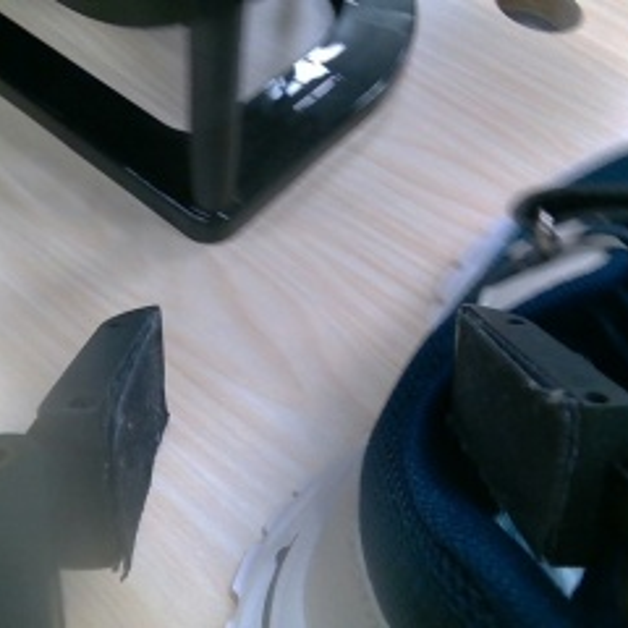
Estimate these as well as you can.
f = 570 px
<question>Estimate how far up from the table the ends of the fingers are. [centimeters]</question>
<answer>7.3 centimeters.</answer>
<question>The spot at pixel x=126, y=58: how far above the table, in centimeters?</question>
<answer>0.0 centimeters.</answer>
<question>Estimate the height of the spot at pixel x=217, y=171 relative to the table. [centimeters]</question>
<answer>3.2 centimeters.</answer>
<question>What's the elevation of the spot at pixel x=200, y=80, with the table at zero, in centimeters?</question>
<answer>6.7 centimeters.</answer>
